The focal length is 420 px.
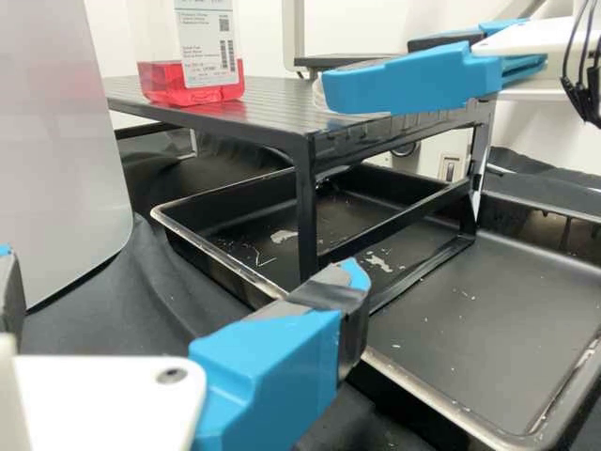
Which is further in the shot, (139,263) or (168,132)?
(168,132)

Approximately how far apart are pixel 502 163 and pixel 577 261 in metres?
0.31

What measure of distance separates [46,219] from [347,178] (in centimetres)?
35.6

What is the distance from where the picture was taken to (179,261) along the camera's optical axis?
0.41 meters

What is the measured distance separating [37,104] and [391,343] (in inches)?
12.15

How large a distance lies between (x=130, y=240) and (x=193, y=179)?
0.25 meters

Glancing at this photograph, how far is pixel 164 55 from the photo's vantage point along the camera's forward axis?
0.33m

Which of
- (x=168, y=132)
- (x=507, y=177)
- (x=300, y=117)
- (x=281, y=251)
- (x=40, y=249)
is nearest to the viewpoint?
(x=300, y=117)

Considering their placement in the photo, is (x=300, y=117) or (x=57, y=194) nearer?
(x=300, y=117)

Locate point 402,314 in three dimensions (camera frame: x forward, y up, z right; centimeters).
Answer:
(31.9, -6.6, 7.9)

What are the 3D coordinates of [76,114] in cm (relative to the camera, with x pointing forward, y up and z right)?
(34.5, 9.1, -18.0)

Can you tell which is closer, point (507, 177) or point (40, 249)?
point (40, 249)

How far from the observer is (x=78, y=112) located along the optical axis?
34.6 cm

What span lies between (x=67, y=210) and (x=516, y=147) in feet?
2.08

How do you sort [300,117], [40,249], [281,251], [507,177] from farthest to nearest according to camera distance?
[507,177] → [281,251] → [40,249] → [300,117]

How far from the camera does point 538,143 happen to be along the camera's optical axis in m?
0.65

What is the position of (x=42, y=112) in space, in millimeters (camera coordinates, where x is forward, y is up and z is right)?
(319, 86, -191)

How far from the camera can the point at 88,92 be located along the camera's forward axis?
353 mm

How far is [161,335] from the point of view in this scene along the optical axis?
296 mm

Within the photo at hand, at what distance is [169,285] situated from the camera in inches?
12.96

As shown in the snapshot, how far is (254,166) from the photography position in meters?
0.69

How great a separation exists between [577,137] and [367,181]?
325mm

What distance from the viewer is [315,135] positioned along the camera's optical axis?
0.730 feet
